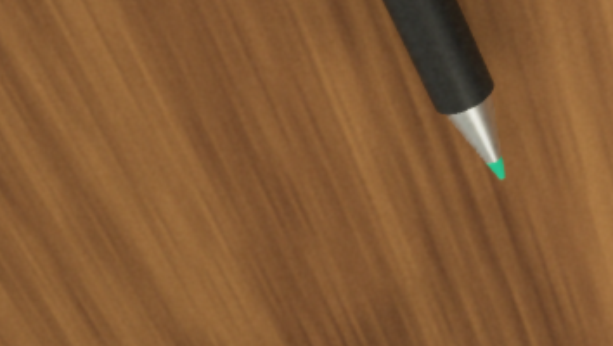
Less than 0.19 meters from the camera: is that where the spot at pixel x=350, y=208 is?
no
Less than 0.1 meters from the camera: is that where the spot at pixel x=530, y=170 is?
no
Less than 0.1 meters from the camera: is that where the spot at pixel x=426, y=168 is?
no
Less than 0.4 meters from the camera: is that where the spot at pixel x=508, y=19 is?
yes
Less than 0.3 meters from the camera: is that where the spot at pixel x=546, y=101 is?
yes
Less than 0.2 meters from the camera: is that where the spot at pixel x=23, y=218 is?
no
